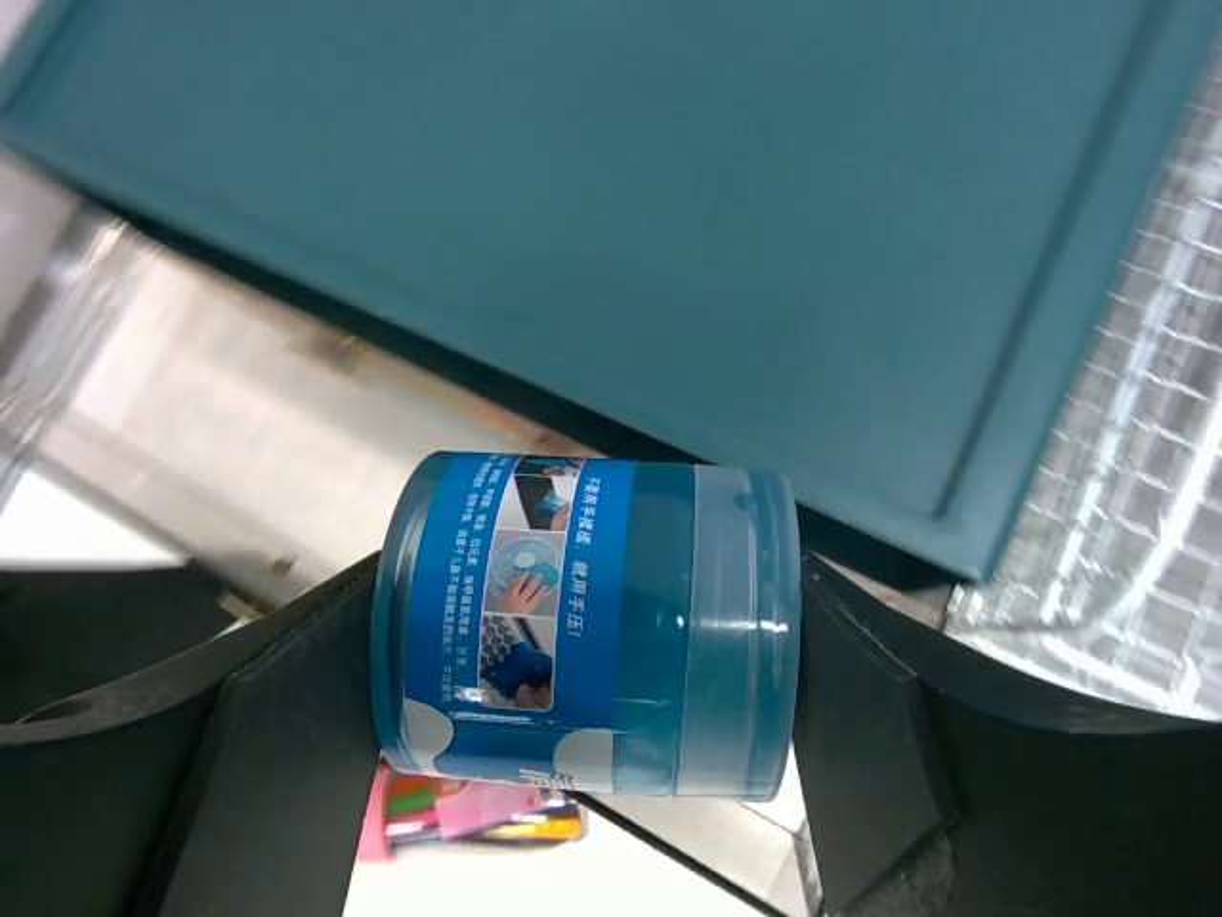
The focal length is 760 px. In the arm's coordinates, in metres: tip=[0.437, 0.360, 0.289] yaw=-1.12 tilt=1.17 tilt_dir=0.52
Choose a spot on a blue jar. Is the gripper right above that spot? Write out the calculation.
Blue jar: at (573, 593)
Spot straight below the gripper: (588, 561)
Error right in the picture ~ 0.006 m
Error up in the picture ~ -0.011 m
Picture right, in the arm's axes = (cos(yaw), sin(yaw)) = (cos(-1.12), sin(-1.12)) = (0.436, -0.900)
Picture up, in the arm's axes = (-sin(yaw), cos(yaw)) = (0.900, 0.436)
Move = error right * picture right + error up * picture up = 0.006 * (0.436, -0.900) + (-0.011) * (0.900, 0.436) = (-0.007, -0.010) m
Goal = tip + move = (0.437, 0.360) + (-0.007, -0.010) = (0.430, 0.350) m
Length of the move = sqrt((-0.007)**2 + (-0.010)**2) = 0.012 m
Lined up (within 0.02 m)? 0.012 < 0.02, so yes
